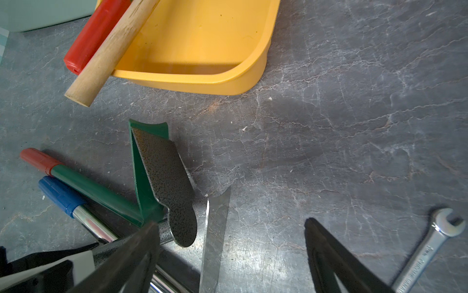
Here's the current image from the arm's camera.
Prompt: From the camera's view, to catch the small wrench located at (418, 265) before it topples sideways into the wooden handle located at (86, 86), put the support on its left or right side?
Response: left

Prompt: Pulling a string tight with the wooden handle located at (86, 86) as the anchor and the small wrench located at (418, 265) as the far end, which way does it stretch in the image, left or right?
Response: right

